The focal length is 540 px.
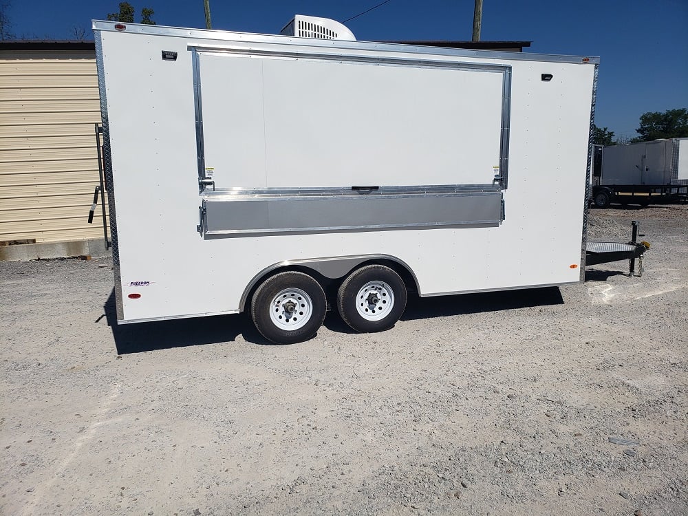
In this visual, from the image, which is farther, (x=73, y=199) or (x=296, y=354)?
(x=73, y=199)

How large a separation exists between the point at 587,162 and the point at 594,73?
41.3 inches

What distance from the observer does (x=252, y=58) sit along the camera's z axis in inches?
210

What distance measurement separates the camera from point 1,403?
452cm

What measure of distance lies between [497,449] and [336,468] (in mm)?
1092

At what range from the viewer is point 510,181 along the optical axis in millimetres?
6367

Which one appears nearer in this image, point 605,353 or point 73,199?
point 605,353

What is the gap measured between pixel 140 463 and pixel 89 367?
2126 mm

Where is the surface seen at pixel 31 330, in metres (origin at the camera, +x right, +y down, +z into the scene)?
(-3.73, 0.87, 6.49)

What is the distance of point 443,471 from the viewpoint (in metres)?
3.40

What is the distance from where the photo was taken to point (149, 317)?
17.5 feet

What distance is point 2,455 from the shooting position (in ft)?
12.0

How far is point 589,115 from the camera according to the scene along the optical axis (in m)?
6.64

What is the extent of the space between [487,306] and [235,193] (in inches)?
148

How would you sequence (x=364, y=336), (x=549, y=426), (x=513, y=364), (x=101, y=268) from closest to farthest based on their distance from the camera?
(x=549, y=426) < (x=513, y=364) < (x=364, y=336) < (x=101, y=268)

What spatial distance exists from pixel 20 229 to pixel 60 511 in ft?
32.9

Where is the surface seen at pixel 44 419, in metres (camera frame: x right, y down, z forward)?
(-2.32, 1.25, 4.20)

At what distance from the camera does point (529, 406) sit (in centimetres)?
427

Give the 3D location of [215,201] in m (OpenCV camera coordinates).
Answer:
(-1.26, -0.56, 5.31)

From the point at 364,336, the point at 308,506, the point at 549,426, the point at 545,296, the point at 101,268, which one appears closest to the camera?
the point at 308,506

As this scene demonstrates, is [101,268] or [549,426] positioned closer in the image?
[549,426]

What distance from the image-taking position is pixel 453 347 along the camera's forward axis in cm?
571

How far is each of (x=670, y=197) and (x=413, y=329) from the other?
22066 millimetres
